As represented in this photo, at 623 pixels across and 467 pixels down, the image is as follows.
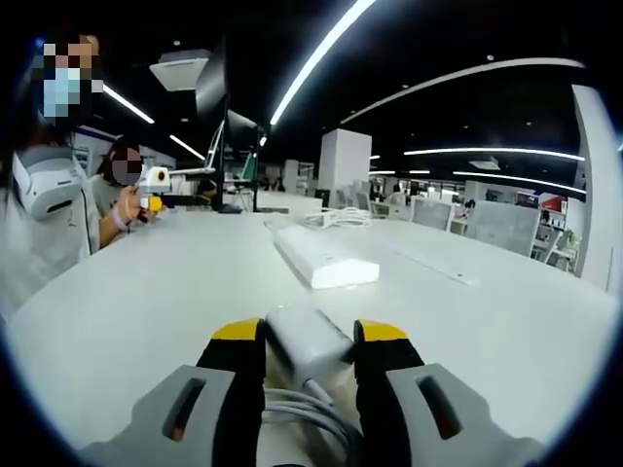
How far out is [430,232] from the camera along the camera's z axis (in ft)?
2.54

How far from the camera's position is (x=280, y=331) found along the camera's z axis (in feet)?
0.32

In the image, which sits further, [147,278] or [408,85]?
[408,85]

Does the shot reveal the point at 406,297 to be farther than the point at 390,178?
No

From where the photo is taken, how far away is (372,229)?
0.68 metres

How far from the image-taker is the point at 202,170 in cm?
83.8

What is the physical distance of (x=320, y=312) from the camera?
11.8 cm

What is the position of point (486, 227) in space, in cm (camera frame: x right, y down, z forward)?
(93.3, -3.1, 80.3)

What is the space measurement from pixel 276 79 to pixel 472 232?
11.539 feet

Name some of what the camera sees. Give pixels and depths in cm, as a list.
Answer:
- charger (307,342): 8.9 cm
- power strip (325,261): 23.9 cm

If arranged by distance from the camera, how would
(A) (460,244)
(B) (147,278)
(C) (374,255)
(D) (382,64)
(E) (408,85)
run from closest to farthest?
(B) (147,278) < (C) (374,255) < (A) (460,244) < (D) (382,64) < (E) (408,85)

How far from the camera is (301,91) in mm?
3256

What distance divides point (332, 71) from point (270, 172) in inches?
137.82

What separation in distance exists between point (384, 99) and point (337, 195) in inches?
93.94

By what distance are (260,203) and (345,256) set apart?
2159mm

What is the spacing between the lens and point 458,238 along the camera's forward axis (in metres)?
0.68

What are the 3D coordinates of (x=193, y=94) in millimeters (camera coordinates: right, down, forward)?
(-2387, -2806, 2970)

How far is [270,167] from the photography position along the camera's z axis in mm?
5504
